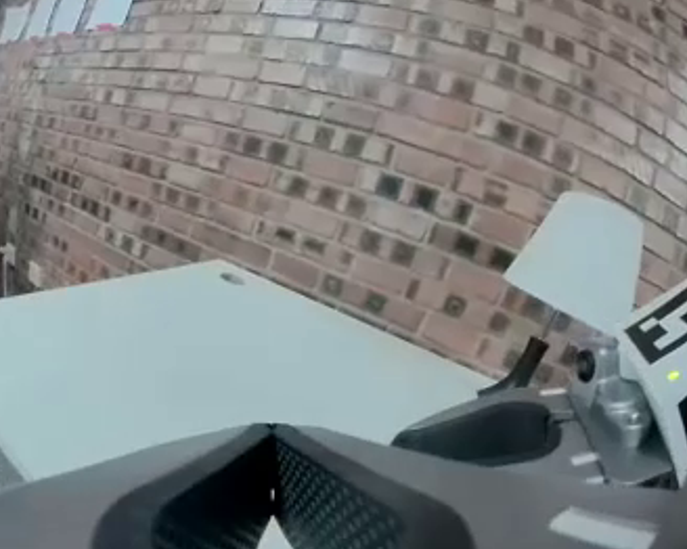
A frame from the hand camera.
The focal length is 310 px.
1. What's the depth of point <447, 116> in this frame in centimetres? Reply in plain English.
In camera coordinates, point <447, 116> has a depth of 60.9 cm.
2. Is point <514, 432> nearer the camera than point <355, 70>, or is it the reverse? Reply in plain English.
Of point <514, 432> and point <355, 70>, the one in front from the camera's view is point <514, 432>.
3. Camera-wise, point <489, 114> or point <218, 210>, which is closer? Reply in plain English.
Out of point <489, 114> and point <218, 210>, closest to the camera is point <489, 114>.
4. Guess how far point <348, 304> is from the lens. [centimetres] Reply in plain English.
The photo places point <348, 304> at a depth of 69.5 cm.
